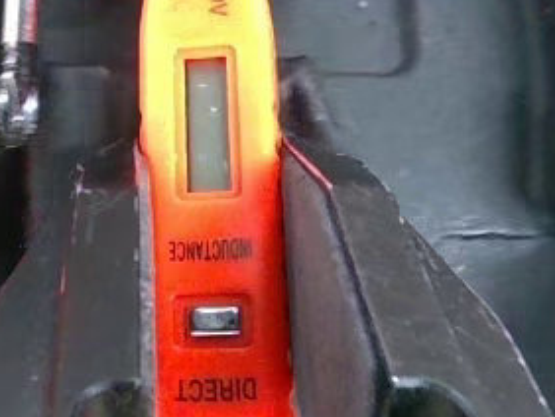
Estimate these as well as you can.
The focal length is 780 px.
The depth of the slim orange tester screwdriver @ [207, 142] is 9.1 centimeters.
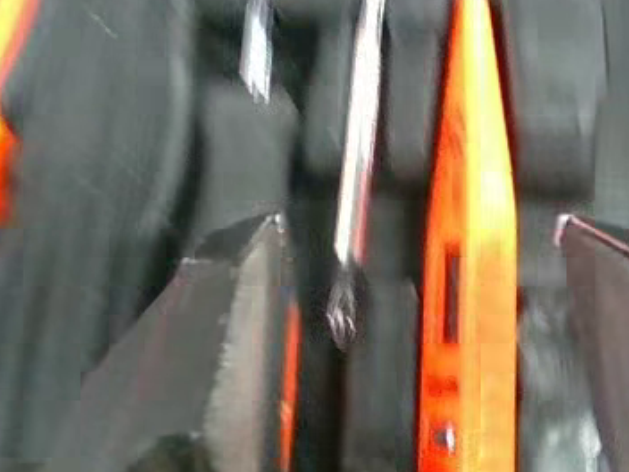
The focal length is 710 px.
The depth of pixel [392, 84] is 13.5 centimeters.
